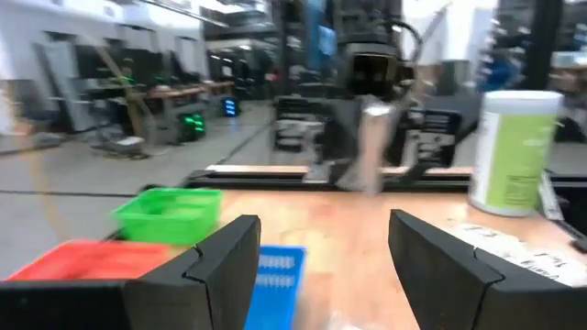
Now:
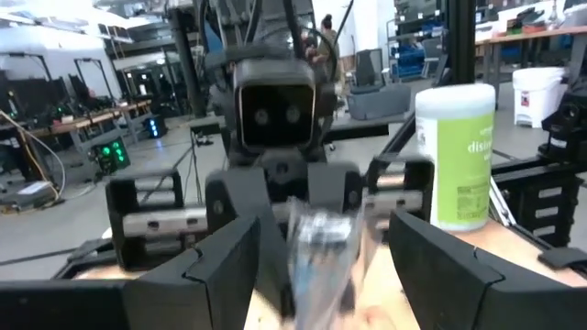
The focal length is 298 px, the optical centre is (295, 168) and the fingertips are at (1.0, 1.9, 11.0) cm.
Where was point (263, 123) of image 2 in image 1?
[360, 79]
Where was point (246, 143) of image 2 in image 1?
[348, 90]
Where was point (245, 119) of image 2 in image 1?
[351, 75]
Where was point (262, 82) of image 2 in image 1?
[365, 53]
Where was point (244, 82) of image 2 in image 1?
[355, 52]
